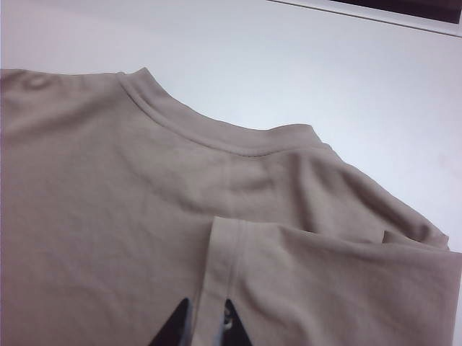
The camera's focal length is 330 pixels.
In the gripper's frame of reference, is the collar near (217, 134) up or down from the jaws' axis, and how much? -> down 41 mm
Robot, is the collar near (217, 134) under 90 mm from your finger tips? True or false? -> false
